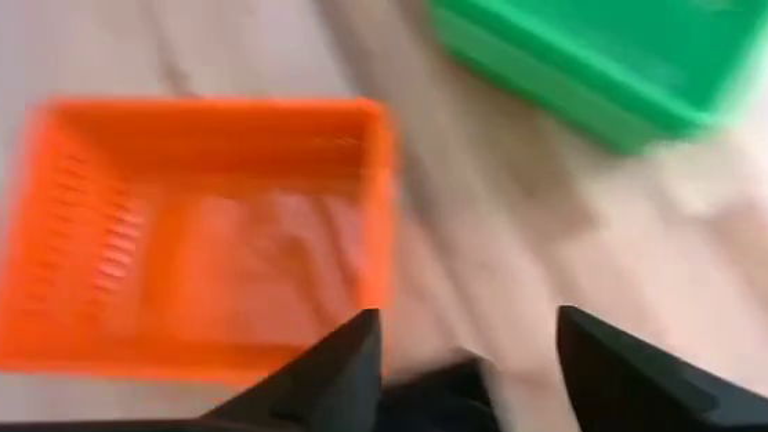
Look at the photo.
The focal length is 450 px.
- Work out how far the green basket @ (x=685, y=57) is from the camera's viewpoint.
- Approx. 9.9 inches.
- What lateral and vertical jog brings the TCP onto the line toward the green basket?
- 5.2 inches to the right and 2.7 inches up.
